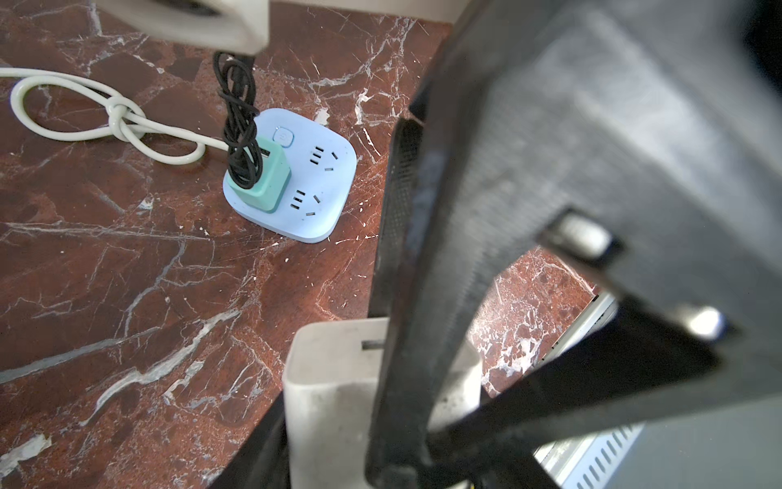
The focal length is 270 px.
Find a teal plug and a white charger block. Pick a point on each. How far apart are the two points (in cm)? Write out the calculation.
Teal plug: pixel (262, 197), depth ≈ 19.2 cm
White charger block: pixel (319, 153), depth ≈ 24.6 cm
Offset across the image ≈ 5.3 cm
Depth offset = 24.6 − 19.2 = 5.4 cm
Total distance = √(offset across the image² + depth offset²) = √(5.3² + 5.4²) = 7.6 cm
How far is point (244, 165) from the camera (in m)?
0.17
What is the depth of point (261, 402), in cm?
23.3
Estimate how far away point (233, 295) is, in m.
0.24
